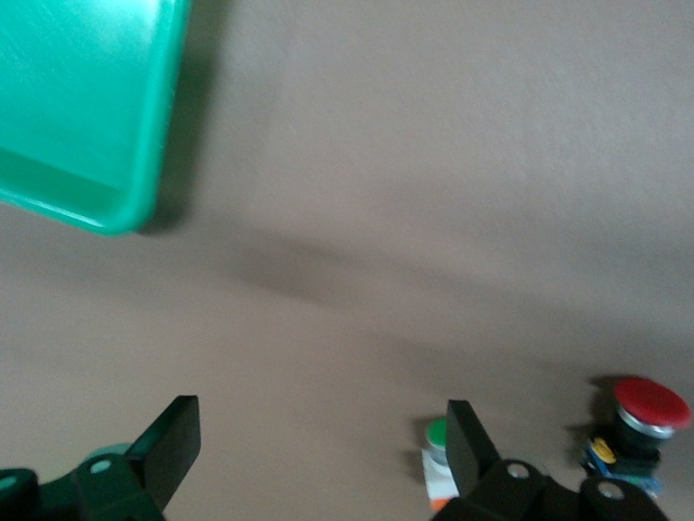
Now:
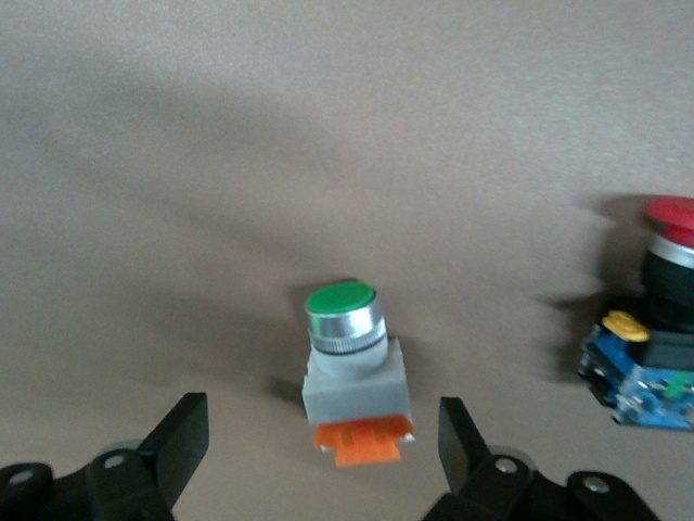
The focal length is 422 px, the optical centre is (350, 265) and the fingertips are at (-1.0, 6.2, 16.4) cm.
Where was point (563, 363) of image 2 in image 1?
[570, 457]
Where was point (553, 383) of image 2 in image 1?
[565, 467]
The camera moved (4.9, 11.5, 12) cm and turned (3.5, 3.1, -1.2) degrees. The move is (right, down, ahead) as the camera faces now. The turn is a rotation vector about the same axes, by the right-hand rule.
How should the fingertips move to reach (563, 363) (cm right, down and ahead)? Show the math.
In image 1: (570, 457)
Lens distortion: small
Corrected for the turn = (570, 457) rotated by (-3.5, -3.1, 1.2) degrees = (544, 488)
Parallax in y = 488 - 363 = 125 px
Pixels from centre = 488 - 265 = 223 px
Depth = (focal length * move down - pixels from centre * move ahead) / parallax = (422 * 11.5 - 223 * 12) / 125 = (4853 - 2676) / 125 = 2177 / 125 = 17.4 cm
Right of the camera = (x - centre x) * depth / focal length = (563 - 350) * 17.4 / 422 = 8.8 cm
Down from the camera = (y - centre y) * depth / focal length = (363 - 265) * 17.4 / 422 = 4.0 cm
From the fingertips = (right, down, depth) - fingertips = (8.8, 4.0, 17.4) - (-1.0, 6.2, 16.4) = (9.8, -2.2, 1.0) cm
Between the fingers? no
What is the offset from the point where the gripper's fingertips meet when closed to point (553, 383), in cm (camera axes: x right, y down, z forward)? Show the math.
In image 1: (565, 467)
Lens distortion: small
Corrected for the turn = (565, 467) rotated by (-3.5, -3.1, 1.2) degrees = (539, 498)
Parallax in y = 498 - 383 = 115 px
Pixels from centre = 498 - 265 = 233 px
Depth = (focal length * move down - pixels from centre * move ahead) / parallax = (422 * 11.5 - 233 * 12) / 115 = (4853 - 2796) / 115 = 2057 / 115 = 17.9 cm
Right of the camera = (x - centre x) * depth / focal length = (553 - 350) * 17.9 / 422 = 8.6 cm
Down from the camera = (y - centre y) * depth / focal length = (383 - 265) * 17.9 / 422 = 5.0 cm
From the fingertips = (right, down, depth) - fingertips = (8.6, 5.0, 17.9) - (-1.0, 6.2, 16.4) = (9.6, -1.2, 1.5) cm
Between the fingers? no
